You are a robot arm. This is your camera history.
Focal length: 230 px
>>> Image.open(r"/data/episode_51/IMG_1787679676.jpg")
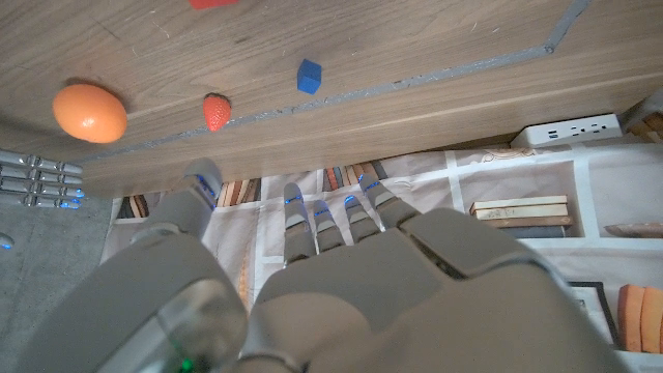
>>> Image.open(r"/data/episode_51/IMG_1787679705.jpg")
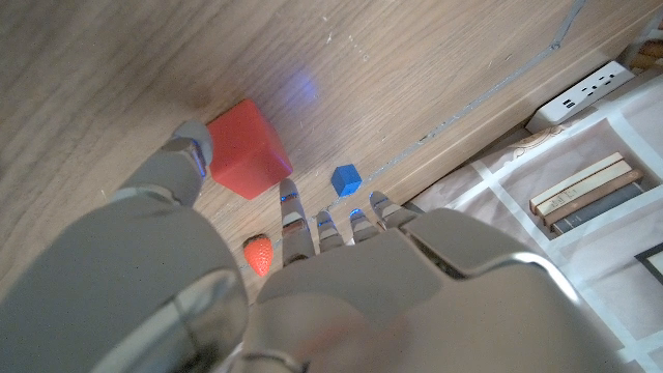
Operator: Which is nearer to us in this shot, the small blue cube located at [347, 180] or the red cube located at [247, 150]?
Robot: the red cube
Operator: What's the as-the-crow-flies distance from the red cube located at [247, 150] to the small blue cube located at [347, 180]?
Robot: roughly 15.2 cm
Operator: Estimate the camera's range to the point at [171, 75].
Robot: roughly 12.5 cm
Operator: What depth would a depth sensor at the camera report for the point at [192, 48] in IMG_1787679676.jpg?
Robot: roughly 27.8 cm
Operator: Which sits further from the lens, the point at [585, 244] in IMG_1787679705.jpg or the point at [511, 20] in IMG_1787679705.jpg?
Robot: the point at [585, 244] in IMG_1787679705.jpg
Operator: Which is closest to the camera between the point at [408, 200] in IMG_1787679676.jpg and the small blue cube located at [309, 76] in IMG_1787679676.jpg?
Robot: the small blue cube located at [309, 76] in IMG_1787679676.jpg
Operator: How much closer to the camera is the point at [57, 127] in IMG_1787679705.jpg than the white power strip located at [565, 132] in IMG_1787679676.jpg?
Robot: 30.8 cm
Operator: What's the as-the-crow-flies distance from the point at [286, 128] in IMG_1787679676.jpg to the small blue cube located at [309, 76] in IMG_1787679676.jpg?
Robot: roughly 16.8 cm
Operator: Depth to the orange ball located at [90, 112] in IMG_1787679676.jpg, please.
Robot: roughly 30.5 cm
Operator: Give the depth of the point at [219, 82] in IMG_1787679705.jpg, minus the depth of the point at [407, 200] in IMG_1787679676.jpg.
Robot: -39.2 cm
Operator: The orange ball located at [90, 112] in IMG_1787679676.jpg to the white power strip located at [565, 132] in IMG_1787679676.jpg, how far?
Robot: roughly 76.0 cm
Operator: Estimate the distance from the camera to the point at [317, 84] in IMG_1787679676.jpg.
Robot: roughly 29.9 cm
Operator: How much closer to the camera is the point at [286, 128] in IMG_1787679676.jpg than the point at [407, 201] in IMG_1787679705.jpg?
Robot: 11.1 cm
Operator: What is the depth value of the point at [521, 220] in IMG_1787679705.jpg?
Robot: roughly 44.7 cm
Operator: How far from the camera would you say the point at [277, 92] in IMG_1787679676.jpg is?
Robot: roughly 35.2 cm
